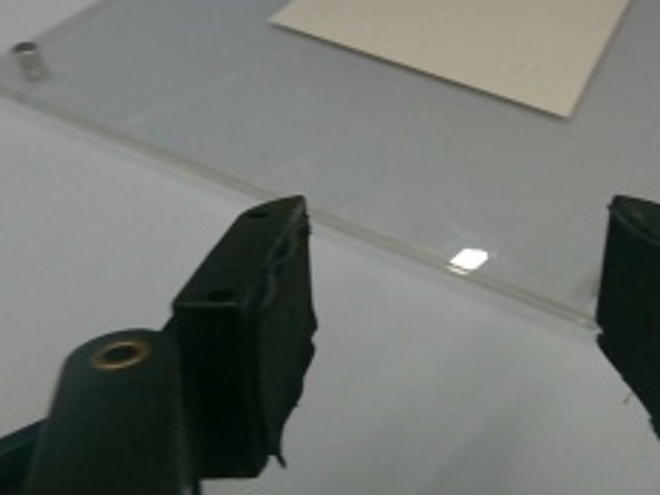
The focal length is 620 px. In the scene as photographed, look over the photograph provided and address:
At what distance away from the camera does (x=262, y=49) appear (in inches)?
10.22

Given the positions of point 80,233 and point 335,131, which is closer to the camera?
point 80,233

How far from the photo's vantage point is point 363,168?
0.21 meters

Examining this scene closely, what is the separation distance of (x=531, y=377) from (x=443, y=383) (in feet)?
0.07

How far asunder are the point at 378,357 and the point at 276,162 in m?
0.08

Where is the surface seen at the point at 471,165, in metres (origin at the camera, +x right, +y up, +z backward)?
(0.049, 0.028, -0.207)

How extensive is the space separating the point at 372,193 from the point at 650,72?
139 millimetres

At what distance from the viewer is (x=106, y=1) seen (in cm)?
28.9

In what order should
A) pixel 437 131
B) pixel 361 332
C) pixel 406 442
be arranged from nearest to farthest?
1. pixel 406 442
2. pixel 361 332
3. pixel 437 131

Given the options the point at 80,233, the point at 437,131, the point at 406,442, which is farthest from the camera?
the point at 437,131

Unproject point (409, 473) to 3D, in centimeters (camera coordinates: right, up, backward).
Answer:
(1.8, -5.2, -13.7)

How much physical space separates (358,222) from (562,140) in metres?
0.08

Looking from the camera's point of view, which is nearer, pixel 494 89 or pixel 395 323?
pixel 395 323

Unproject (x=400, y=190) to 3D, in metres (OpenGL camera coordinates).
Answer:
(0.024, 0.018, -0.200)

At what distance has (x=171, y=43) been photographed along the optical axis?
0.867 feet

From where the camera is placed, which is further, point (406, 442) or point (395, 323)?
point (395, 323)

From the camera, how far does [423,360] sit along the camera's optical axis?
156mm

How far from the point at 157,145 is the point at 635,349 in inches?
6.91

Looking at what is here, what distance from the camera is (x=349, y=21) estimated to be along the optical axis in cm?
27.3

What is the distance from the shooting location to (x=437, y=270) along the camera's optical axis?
17.7 centimetres

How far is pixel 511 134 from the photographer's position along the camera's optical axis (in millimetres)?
218

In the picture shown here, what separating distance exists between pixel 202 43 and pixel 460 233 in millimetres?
143

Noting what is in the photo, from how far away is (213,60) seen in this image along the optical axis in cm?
25.5
